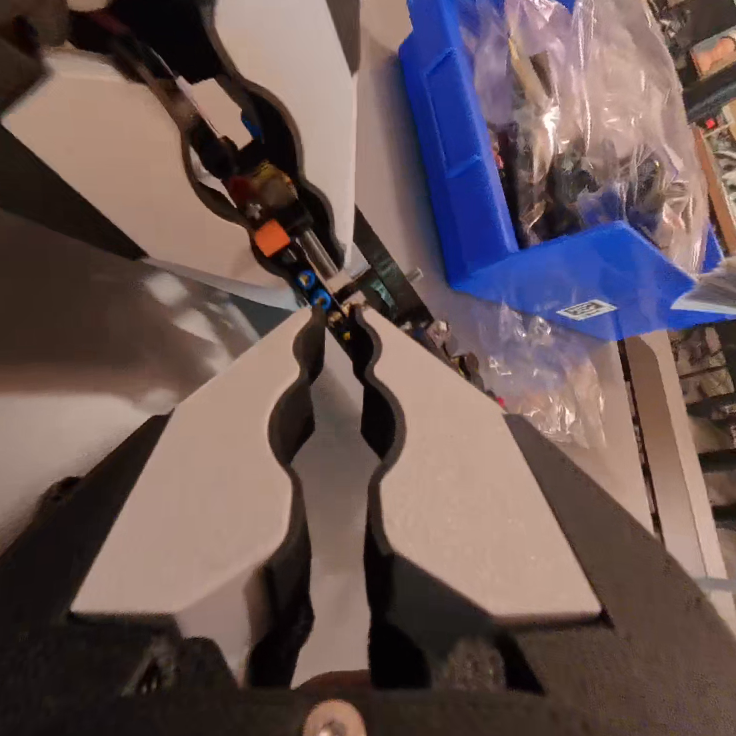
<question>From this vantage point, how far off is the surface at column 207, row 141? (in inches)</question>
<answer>5.9 in</answer>
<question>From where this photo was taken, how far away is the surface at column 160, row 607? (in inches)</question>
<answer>2.5 in</answer>
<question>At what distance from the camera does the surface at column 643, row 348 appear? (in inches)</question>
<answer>23.3 in</answer>
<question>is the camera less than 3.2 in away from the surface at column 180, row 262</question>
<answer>no</answer>
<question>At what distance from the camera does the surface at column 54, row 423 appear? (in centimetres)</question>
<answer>14.8 cm</answer>
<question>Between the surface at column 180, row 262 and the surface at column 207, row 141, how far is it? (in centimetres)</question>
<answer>4.4 cm</answer>
